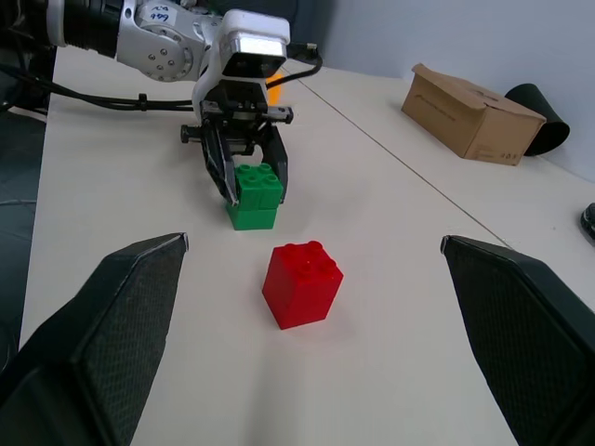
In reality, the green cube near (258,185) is 32 mm wide.
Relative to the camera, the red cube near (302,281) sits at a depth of 196 mm.
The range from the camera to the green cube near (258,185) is 267 mm.
